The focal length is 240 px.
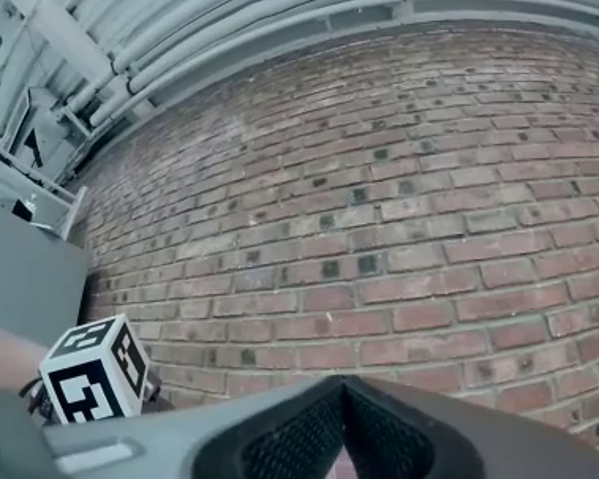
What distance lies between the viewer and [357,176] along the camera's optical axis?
0.572m

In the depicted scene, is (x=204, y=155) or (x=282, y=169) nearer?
(x=282, y=169)

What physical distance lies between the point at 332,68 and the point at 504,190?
80.4 cm

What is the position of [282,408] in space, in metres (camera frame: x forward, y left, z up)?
(0.073, 0.008, -0.059)

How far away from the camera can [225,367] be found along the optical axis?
1.641 feet

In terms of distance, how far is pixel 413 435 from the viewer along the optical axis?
0.053 m

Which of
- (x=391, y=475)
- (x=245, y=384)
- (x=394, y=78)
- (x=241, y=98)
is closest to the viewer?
(x=391, y=475)

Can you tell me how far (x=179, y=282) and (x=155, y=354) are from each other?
217 millimetres

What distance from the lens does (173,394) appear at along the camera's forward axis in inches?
20.73

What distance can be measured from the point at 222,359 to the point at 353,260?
0.375 metres

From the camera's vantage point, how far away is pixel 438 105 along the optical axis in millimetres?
580

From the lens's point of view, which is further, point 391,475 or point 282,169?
point 282,169

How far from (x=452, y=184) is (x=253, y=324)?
549 millimetres

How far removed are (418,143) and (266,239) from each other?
18.08 inches

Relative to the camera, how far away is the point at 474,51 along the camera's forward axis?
64.1 cm

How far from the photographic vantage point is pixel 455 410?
0.195ft

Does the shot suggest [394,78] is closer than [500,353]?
No

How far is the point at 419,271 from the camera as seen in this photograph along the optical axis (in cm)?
42.1

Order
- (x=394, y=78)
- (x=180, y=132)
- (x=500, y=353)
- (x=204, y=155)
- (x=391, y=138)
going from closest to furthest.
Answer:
(x=500, y=353), (x=391, y=138), (x=394, y=78), (x=204, y=155), (x=180, y=132)

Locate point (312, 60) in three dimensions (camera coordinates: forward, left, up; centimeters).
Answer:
(95.5, -3.0, 80.4)

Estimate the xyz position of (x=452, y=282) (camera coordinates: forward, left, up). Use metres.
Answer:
(0.384, -0.285, -0.078)

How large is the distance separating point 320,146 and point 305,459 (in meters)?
0.699

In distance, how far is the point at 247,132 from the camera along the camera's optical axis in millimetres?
853
